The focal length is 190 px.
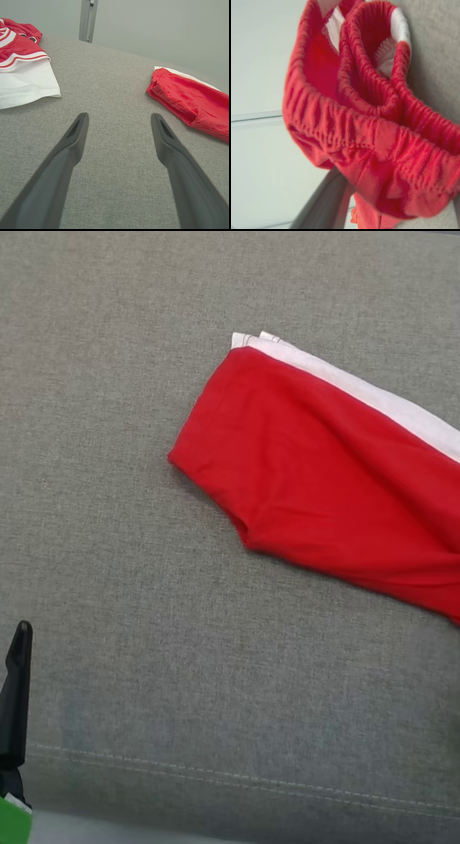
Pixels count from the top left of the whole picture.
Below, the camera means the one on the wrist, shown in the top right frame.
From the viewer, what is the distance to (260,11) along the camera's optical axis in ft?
1.911

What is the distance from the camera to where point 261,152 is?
0.936 metres

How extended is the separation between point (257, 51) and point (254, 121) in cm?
28.6

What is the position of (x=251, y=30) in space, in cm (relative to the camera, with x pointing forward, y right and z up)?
(61.6, -25.9, 23.7)

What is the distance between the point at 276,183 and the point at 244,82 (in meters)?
0.591

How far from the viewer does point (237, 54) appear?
0.661 meters

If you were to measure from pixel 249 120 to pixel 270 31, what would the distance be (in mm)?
363

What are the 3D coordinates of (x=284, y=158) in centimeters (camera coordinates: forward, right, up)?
(98.3, -28.0, -21.0)

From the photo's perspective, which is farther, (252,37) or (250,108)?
(250,108)

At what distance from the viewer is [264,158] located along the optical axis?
96.2 centimetres

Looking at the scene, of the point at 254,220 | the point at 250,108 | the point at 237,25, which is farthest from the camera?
the point at 254,220

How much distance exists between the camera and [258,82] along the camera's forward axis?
733 millimetres

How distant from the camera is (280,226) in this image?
133.1cm

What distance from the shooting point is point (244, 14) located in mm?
587

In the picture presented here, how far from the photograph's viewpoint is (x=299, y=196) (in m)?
1.210

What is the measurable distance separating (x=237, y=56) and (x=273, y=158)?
48.6cm
